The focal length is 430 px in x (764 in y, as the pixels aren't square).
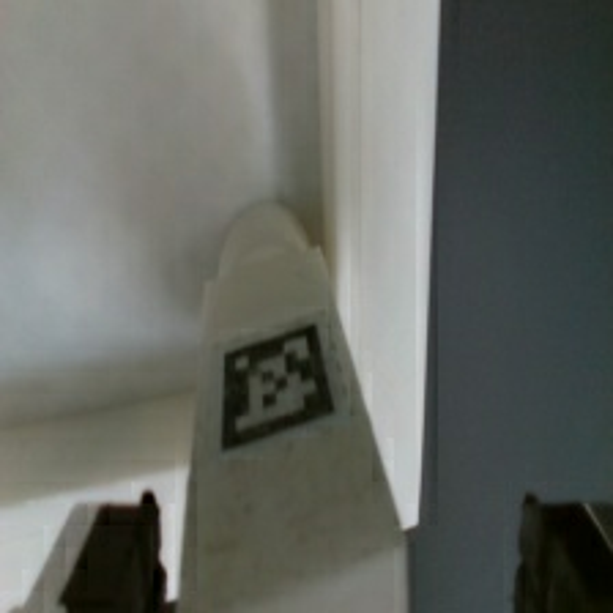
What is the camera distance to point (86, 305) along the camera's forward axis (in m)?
0.132

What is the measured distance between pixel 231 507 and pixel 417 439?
0.263 feet

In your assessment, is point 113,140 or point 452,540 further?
point 452,540

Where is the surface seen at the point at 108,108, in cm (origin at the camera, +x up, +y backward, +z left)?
(3.0, -12.1, 5.6)

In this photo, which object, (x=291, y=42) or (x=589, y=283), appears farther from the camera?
(x=589, y=283)

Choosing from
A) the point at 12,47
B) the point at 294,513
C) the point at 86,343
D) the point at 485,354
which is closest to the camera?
the point at 294,513

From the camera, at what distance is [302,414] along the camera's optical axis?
0.248 feet

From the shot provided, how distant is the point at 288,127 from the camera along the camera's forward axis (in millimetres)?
130

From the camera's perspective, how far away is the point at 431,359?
16.2 cm

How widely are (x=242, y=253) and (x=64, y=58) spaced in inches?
2.18

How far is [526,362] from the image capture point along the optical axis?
17.0cm

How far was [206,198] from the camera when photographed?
5.14 inches

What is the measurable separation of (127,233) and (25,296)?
0.103ft

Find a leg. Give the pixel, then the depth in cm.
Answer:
[283, 439], 7.3 cm

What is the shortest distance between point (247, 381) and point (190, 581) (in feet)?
0.088

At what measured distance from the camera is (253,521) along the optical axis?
65mm

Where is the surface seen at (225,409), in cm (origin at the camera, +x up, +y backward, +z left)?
(-1.1, -8.0, 1.6)

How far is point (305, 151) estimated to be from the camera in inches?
5.19
